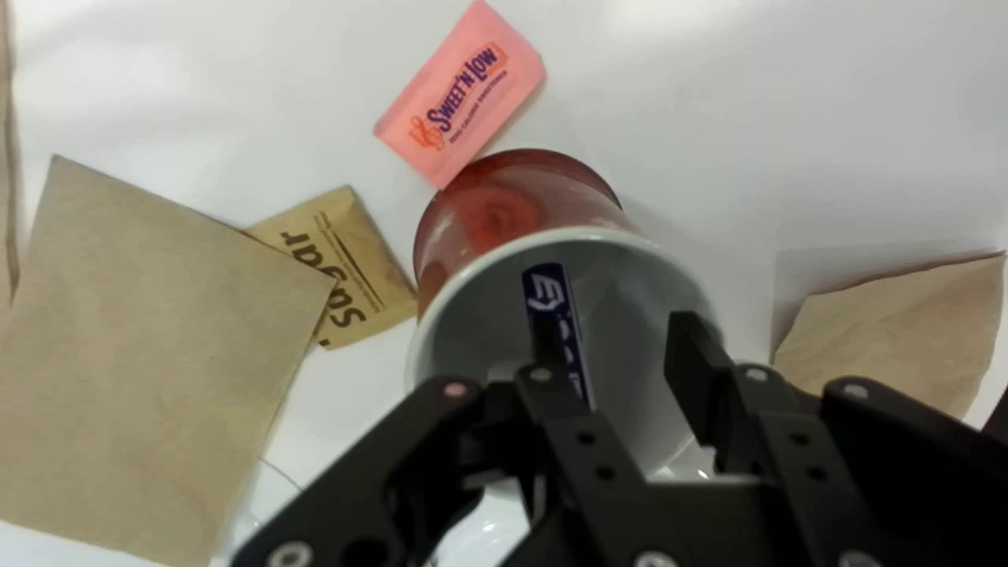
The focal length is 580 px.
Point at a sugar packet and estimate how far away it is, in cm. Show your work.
Pixel: (339, 268)
Endpoints: (297, 204), (375, 334)
Size in the image = √((375 - 297)² + (334 - 204)²) = 152 px
Physical size ≈ 6.3 cm
Distance from the camera = focal length · physical size / size in the image = 580 · 6.3 / 152 = 24.0 cm
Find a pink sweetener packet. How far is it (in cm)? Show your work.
Pixel: (465, 94)
Endpoints: (404, 159), (517, 31)
Size in the image = √((517 - 404)² + (159 - 31)²) = 171 px
Physical size ≈ 6.0 cm
Distance from the camera = focal length · physical size / size in the image = 580 · 6.0 / 171 = 20.4 cm
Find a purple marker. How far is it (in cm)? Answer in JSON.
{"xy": [548, 287], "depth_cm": 19.3}
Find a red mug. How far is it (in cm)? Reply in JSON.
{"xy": [551, 193], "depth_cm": 18.1}
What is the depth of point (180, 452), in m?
0.259
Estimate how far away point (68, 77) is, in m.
0.195
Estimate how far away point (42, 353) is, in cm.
23.2
